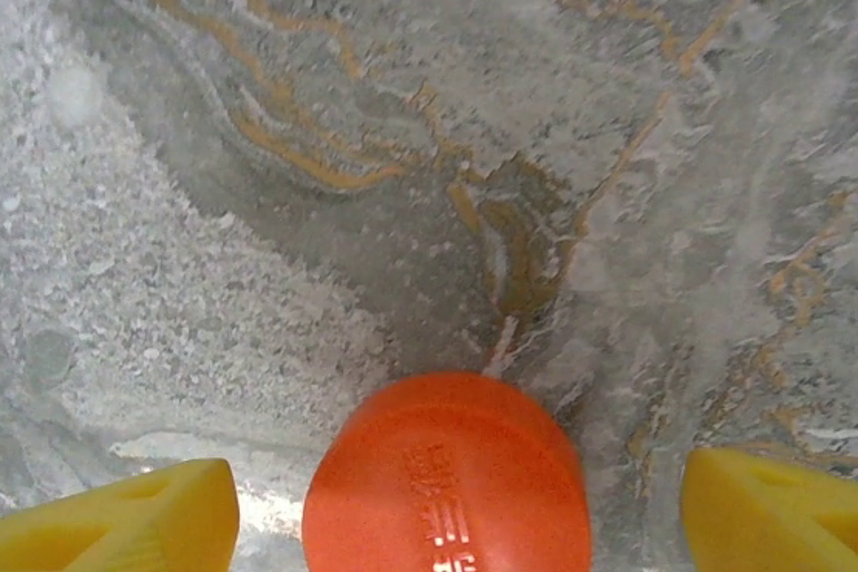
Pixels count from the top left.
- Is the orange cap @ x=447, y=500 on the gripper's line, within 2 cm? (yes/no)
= Yes
